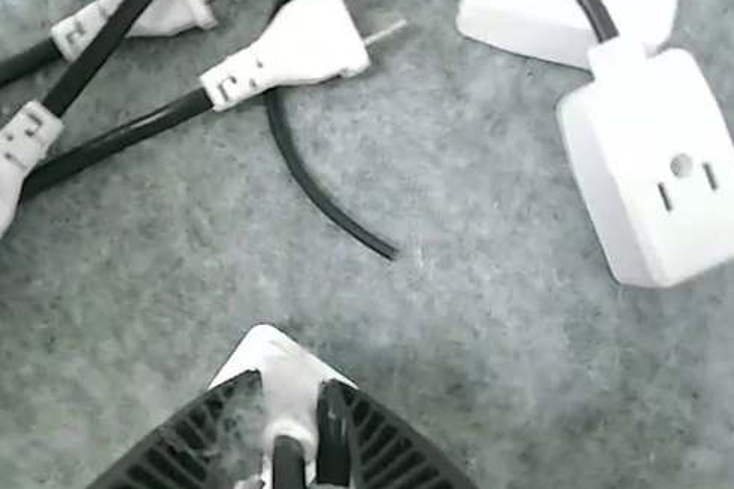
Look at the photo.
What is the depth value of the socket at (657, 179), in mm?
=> 154 mm
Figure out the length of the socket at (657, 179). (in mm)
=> 57 mm
